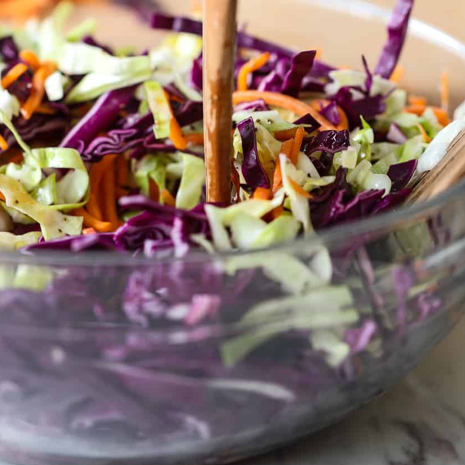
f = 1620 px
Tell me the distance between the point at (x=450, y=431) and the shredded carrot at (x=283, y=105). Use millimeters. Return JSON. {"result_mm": 128}
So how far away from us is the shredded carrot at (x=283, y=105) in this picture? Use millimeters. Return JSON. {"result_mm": 577}
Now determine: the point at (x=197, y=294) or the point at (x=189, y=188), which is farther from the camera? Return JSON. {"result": "point at (x=189, y=188)"}
